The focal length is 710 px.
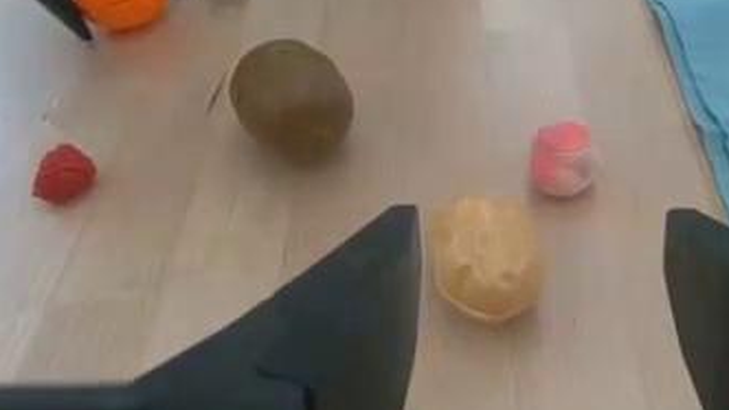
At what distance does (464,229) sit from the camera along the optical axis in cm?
27.3

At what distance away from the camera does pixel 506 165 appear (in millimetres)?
333

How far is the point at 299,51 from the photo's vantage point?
33.9 centimetres

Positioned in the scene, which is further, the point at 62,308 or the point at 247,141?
the point at 247,141

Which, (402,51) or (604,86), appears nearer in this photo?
(604,86)

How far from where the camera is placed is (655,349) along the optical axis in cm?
26.5

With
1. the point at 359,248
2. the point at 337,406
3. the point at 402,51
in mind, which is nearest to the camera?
the point at 337,406

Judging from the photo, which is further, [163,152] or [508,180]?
[163,152]

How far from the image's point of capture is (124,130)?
38.8 centimetres

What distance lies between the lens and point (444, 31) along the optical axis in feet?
1.324

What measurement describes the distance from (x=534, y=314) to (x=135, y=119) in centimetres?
23.2

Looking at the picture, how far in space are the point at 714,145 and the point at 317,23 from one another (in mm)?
235

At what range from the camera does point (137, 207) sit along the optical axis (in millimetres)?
353

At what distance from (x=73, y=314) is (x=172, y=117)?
11.5cm

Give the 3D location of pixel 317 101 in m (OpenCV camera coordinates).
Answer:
(-0.020, -0.047, 0.327)

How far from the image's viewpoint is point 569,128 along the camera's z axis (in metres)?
0.308

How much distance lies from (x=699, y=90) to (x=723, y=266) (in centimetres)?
29.7

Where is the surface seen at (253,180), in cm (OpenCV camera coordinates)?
(-5.1, -1.2, 35.2)

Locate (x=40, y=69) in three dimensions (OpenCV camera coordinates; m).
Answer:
(-0.181, -0.078, 0.432)

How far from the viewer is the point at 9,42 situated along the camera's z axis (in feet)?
1.489

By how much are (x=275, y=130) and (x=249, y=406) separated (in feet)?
0.930

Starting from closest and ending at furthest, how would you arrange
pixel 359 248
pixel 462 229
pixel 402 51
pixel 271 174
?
pixel 359 248
pixel 462 229
pixel 271 174
pixel 402 51

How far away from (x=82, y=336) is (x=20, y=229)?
7.4 cm
